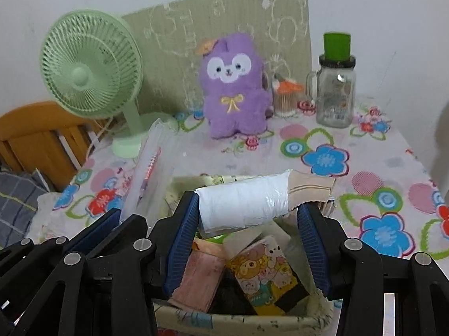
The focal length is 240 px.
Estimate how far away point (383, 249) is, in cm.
24.1
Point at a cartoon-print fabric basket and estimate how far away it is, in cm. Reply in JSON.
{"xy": [249, 323], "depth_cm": 12.6}
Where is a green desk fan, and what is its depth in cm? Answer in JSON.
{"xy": [90, 74], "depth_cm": 33.4}
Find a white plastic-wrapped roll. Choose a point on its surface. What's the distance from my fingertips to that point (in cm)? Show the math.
Where the fingertips would meet: at (249, 203), depth ≈ 12.9 cm
White plastic-wrapped roll: at (245, 201), depth ≈ 11.9 cm
Ahead = object depth - fingertip depth = 11.9 - 12.9 = -1.0 cm
Right of the fingertips ≈ -0.2 cm
Down from the fingertips ≈ -0.4 cm
Straight-line distance = sqrt(ahead^2 + right^2 + down^2) = sqrt((-1.0)^2 + (-0.2)^2 + (-0.4)^2) = 1.1 cm
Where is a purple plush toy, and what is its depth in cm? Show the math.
Pixel: (235, 86)
Edge pixels: (202, 89), (263, 81)
Size in the image = sqrt((263 - 202)^2 + (89 - 81)^2) = 62 px
Physical size ≈ 12.4 cm
Distance from the camera = focal length * physical size / size in the image = 240 * 12.4 / 62 = 48.0 cm
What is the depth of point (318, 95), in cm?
45.7
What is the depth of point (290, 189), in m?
0.12
